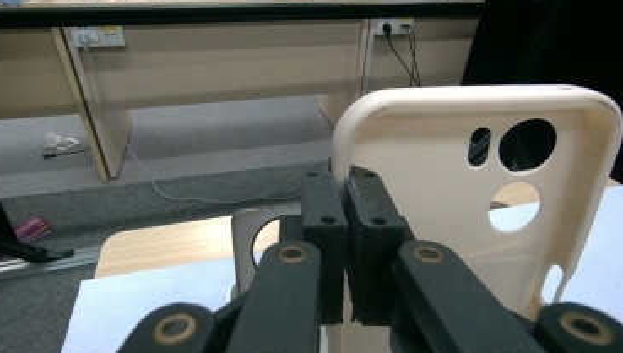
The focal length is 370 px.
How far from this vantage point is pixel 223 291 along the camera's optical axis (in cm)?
38.8

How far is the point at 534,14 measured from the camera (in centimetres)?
126.5

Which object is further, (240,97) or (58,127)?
(58,127)

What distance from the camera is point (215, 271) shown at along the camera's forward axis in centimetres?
41.0

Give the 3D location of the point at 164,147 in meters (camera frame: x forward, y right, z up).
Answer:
(1.935, -0.782, 0.153)

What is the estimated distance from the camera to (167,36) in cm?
144.1

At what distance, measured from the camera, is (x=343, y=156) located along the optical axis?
0.11m

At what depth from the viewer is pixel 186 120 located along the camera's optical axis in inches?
87.13

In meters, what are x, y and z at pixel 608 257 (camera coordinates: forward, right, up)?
(0.446, 0.360, -0.098)

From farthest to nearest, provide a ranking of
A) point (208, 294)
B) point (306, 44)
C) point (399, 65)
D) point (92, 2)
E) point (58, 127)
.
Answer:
1. point (58, 127)
2. point (399, 65)
3. point (306, 44)
4. point (92, 2)
5. point (208, 294)

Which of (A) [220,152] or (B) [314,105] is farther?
(B) [314,105]

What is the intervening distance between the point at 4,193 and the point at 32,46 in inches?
27.01

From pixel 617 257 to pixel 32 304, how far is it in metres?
1.43

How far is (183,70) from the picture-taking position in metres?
1.53

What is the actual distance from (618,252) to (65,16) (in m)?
1.28

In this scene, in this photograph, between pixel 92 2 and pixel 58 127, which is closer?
pixel 92 2

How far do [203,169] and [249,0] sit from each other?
89.5cm

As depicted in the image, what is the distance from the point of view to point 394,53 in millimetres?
1684

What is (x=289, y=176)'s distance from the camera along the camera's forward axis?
1749mm

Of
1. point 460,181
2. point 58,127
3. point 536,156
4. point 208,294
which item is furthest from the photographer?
point 58,127

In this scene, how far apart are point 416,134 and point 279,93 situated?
64.18 inches

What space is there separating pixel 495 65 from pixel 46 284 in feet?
5.79

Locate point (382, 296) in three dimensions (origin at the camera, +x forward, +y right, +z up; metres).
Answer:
(0.079, 0.015, -0.026)
